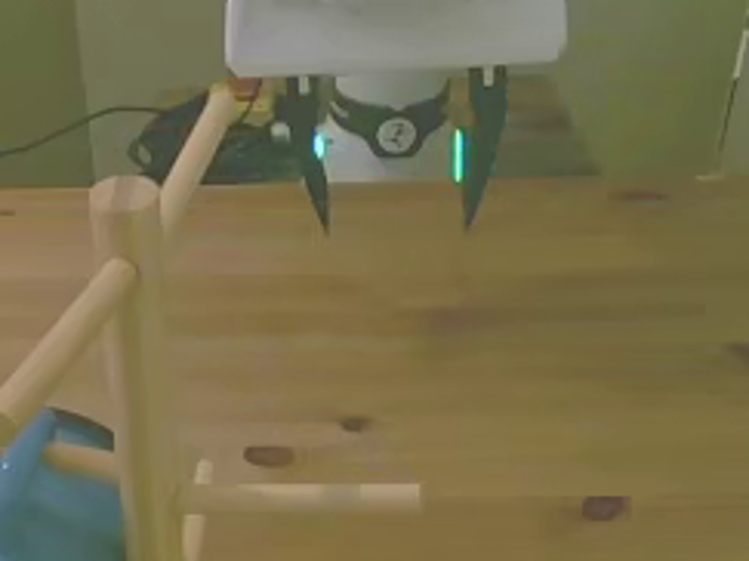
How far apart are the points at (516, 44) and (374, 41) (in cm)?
8.0
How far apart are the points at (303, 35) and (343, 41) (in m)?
0.023
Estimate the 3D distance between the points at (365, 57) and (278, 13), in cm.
5.6
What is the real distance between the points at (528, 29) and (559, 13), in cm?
1.9
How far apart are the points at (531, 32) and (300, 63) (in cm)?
13.2
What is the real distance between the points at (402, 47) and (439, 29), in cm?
2.3
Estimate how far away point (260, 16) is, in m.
0.700
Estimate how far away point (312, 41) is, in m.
0.701
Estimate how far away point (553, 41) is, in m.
0.689
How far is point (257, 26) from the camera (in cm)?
70.1
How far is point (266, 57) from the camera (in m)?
0.705
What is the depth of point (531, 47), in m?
0.691
